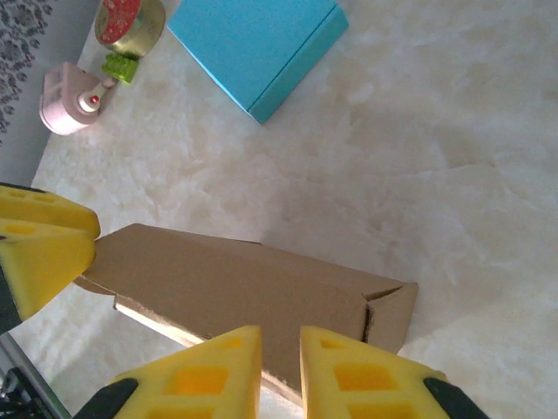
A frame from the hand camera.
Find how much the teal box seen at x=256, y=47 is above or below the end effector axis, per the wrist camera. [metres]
Up by 0.073 metres
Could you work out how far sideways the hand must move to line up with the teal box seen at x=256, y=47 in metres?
Left by 0.022 metres
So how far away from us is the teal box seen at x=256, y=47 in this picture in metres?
0.348 metres
